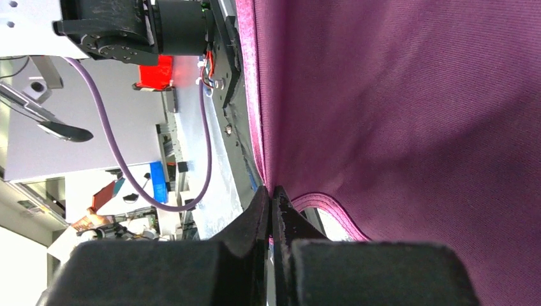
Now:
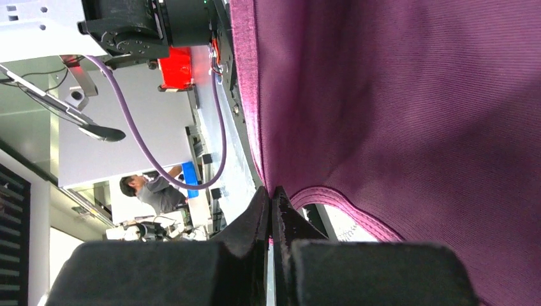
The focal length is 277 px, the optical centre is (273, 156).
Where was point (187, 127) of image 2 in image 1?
[158, 124]
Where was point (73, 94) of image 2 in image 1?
[33, 84]
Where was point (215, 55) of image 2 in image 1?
[207, 65]
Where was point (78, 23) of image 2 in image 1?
[53, 23]
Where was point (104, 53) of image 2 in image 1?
[85, 57]
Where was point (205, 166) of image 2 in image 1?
[179, 174]
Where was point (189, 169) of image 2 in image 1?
[157, 169]
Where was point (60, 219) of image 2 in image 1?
[4, 214]
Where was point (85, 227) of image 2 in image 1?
[32, 223]
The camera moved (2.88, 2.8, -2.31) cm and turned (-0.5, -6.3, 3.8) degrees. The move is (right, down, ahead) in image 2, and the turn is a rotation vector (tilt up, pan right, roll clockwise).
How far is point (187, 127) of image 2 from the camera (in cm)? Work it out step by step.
Same point in image 1: (158, 124)
Lens distortion: small
Corrected for the turn = (158, 124) rotated by (0.5, 6.3, -3.8) degrees = (190, 129)
Parallax in x = 190 − 187 = 3 px, too small to triangulate
Estimated depth ≈ 232.9 cm
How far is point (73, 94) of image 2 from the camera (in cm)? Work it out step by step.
Same point in image 1: (33, 84)
Lens distortion: small
Corrected for the turn = (33, 84) rotated by (0.5, 6.3, -3.8) degrees = (78, 101)
Parallax in y = 101 − 94 = 7 px, too small to triangulate
Estimated depth ≈ 77.8 cm
